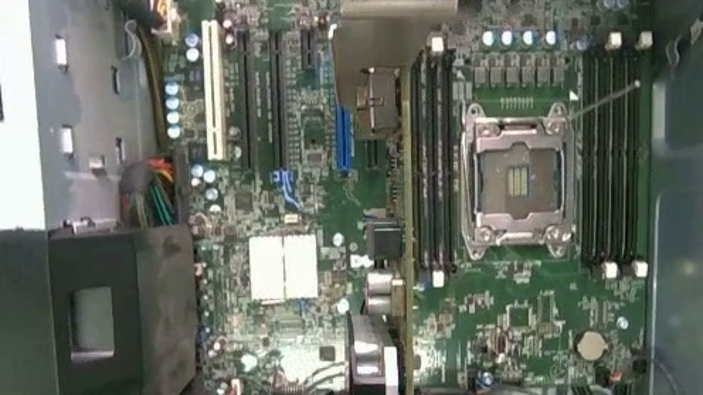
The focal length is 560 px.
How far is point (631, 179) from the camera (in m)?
0.373
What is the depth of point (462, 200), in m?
0.372
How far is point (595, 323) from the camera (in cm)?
38.4
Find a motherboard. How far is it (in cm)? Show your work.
Location: (529, 224)
Opposite edges: (191, 175), (648, 153)
Apparent size = √((648 - 191)² + (175 - 153)²) = 458 px
True size ≈ 30.4 cm
Distance from the camera = focal length · true size / apparent size = 560 · 30.4 / 458 = 37.2 cm
